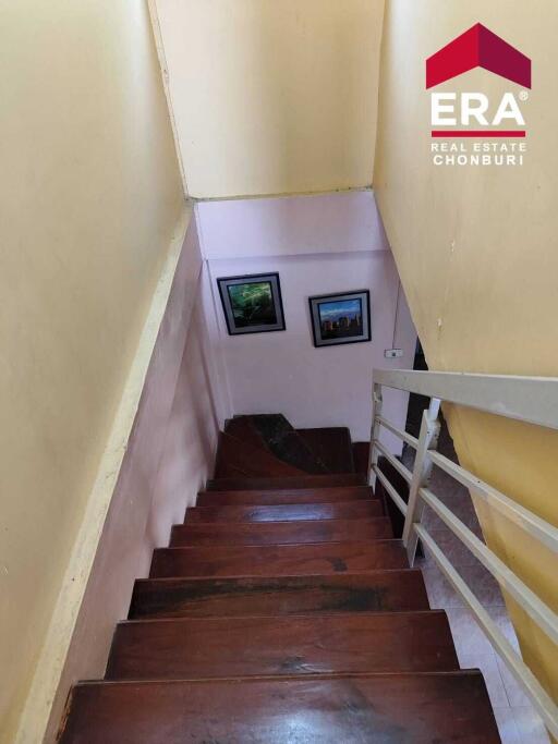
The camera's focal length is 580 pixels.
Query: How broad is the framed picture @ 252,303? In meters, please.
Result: 0.48m.
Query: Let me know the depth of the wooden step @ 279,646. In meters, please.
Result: 1.62m.
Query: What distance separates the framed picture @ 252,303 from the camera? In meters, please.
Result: 3.97m.
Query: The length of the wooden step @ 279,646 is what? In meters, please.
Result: 0.95m.
